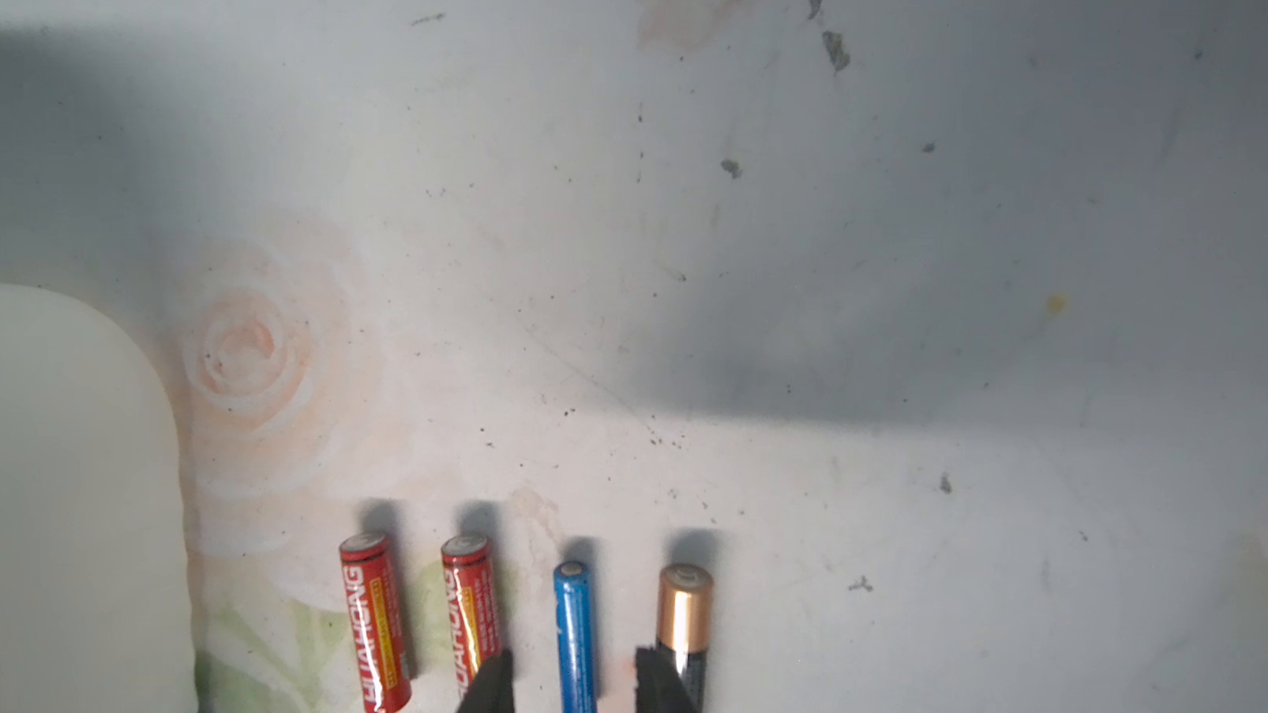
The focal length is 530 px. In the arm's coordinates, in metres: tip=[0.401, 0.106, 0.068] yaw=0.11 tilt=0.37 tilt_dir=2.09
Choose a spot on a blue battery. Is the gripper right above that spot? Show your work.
Blue battery: pixel (572, 579)
Where the gripper would land: (588, 531)
Gap right in the image ~ -0.003 m
Gap up in the image ~ -0.010 m
Image right, in the arm's axes = (cos(yaw), sin(yaw)) = (cos(0.11), sin(0.11)) = (0.994, 0.110)
Image up, in the arm's axes = (-sin(yaw), cos(yaw)) = (-0.110, 0.994)
Move = gap right * image right + gap up * image up = -0.003 * (0.994, 0.110) + (-0.010) * (-0.110, 0.994) = (-0.002, -0.010) m
New position = tip + move = (0.401, 0.106) + (-0.002, -0.010) = (0.399, 0.096) m
Distance to move = sqrt((-0.002)**2 + (-0.010)**2) = 0.010 m
Lined up (within 0.02 m)? 0.010 < 0.02, so yes
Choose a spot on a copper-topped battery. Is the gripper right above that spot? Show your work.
Copper-topped battery: pixel (683, 632)
Where the gripper would land: (588, 531)
Gap right in the image ~ 0.026 m
Gap up in the image ~ -0.019 m
Image right, in the arm's axes = (cos(yaw), sin(yaw)) = (cos(0.11), sin(0.11)) = (0.994, 0.110)
Image up, in the arm's axes = (-sin(yaw), cos(yaw)) = (-0.110, 0.994)
Move = gap right * image right + gap up * image up = 0.026 * (0.994, 0.110) + (-0.019) * (-0.110, 0.994) = (0.028, -0.016) m
New position = tip + move = (0.401, 0.106) + (0.028, -0.016) = (0.429, 0.090) m
Distance to move = sqrt(0.028**2 + (-0.016)**2) = 0.032 m
Lined up (within 0.02 m)? 0.032 >= 0.02, so no
